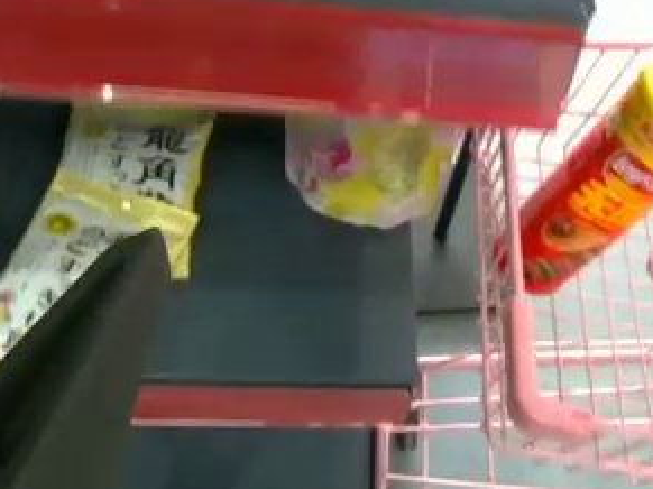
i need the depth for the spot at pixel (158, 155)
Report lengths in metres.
approximately 0.701 metres
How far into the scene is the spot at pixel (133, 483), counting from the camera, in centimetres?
approximately 95.9 centimetres
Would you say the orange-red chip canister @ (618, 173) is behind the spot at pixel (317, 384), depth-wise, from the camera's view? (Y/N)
N
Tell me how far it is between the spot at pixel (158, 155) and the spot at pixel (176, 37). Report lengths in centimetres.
approximately 44.9 centimetres
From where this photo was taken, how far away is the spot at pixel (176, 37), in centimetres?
approximately 26.3 centimetres
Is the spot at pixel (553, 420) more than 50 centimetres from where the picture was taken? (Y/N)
N
